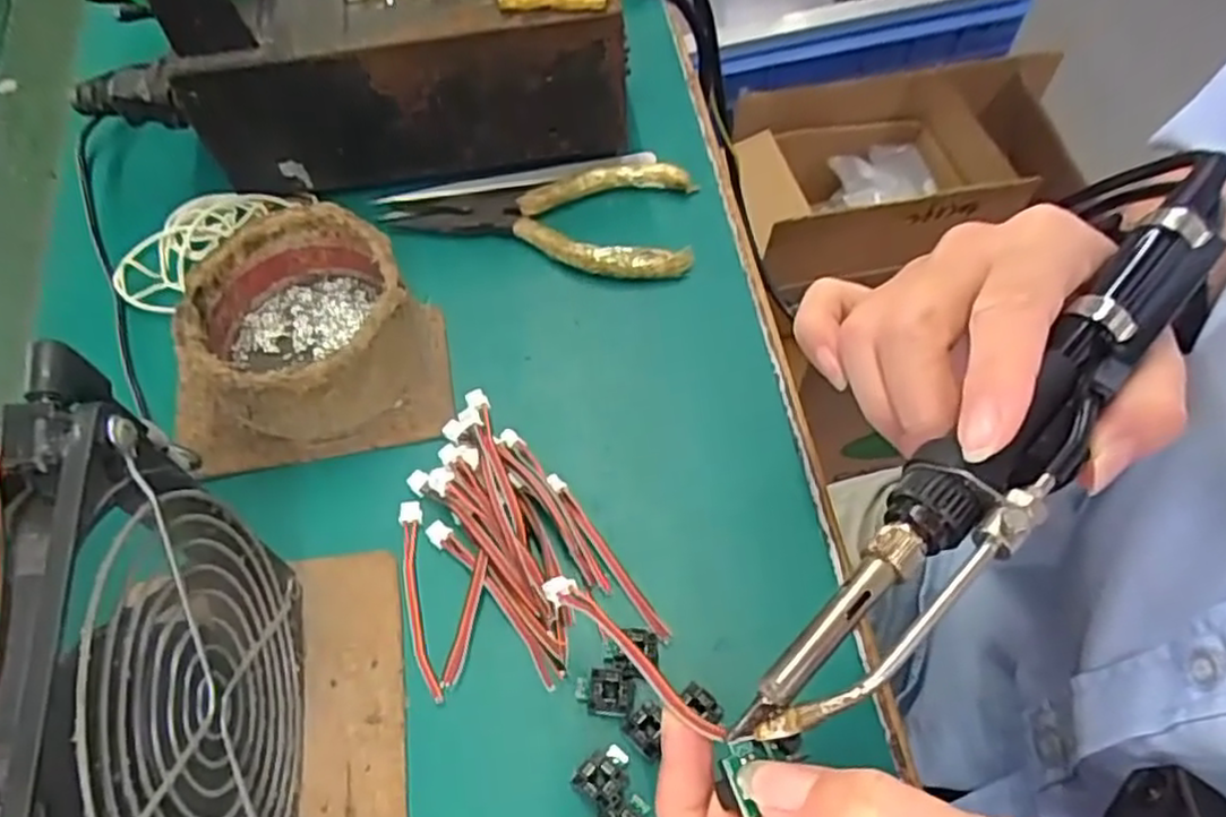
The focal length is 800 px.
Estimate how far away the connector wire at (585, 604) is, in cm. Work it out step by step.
Edges: (549, 580), (724, 739)
Real span across the view ~ 6.0 cm
Span in the image = sqrt((724 - 549)**2 + (739 - 580)**2) = 236 px
Depth = focal length * real span / span in the image = 800 * 6.0 / 236 = 20.3 cm
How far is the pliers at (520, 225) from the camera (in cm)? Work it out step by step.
Edges: (383, 205), (692, 265)
Real span across the view ~ 13.8 cm
Span in the image = sqrt((692 - 383)**2 + (265 - 205)**2) = 315 px
Depth = focal length * real span / span in the image = 800 * 13.8 / 315 = 35.0 cm
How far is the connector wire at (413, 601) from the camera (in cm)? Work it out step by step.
Edges: (410, 499), (435, 702)
Real span across the view ~ 7.3 cm
Span in the image = sqrt((435 - 410)**2 + (702 - 499)**2) = 205 px
Depth = focal length * real span / span in the image = 800 * 7.3 / 205 = 28.5 cm
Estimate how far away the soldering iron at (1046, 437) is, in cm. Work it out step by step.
Edges: (1166, 155), (797, 738)
Real span across the view ~ 16.6 cm
Span in the image = sqrt((1166 - 797)**2 + (738 - 155)**2) = 690 px
Depth = focal length * real span / span in the image = 800 * 16.6 / 690 = 19.2 cm
